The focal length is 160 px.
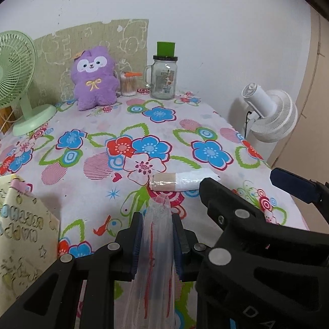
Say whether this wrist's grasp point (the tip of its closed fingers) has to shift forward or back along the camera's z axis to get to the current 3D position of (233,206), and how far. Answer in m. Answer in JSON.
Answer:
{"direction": "back", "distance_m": 0.052}

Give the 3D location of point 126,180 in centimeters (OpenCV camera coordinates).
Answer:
(-5.5, 2.3, 22.0)

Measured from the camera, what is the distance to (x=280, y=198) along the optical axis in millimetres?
218

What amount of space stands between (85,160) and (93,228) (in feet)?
0.42

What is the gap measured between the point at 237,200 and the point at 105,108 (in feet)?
1.39

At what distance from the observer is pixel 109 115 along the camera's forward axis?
1.196ft

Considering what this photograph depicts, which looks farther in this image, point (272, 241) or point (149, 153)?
point (149, 153)

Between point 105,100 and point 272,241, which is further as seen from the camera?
point 105,100

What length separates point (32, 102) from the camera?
400 millimetres

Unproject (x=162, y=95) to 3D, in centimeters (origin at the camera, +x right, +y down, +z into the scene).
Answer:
(-0.3, -21.1, 44.6)

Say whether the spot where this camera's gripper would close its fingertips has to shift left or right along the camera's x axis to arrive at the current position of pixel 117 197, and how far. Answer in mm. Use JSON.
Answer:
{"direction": "left", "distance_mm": 54}

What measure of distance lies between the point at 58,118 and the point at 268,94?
0.88 meters

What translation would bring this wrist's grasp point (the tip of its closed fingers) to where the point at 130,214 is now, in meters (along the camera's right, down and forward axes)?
(-0.033, 0.017, 0.055)

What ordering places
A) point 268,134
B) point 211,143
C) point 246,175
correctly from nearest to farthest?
point 246,175, point 211,143, point 268,134

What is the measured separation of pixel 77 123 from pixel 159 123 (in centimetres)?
21.0

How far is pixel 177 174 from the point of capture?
0.699ft

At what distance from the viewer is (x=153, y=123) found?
0.35m

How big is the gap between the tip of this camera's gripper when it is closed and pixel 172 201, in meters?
0.08

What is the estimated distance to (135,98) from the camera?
45.3 cm

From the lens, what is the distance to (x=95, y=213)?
0.586ft

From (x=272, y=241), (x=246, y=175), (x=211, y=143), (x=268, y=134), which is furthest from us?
(x=268, y=134)

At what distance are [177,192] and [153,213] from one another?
0.324 feet

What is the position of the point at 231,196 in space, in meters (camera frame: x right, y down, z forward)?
(0.036, 0.016, 0.077)

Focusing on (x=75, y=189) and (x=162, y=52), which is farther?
(x=162, y=52)

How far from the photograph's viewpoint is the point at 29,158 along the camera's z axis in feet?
0.79

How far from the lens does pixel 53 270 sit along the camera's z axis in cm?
4.4

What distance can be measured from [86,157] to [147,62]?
438 mm
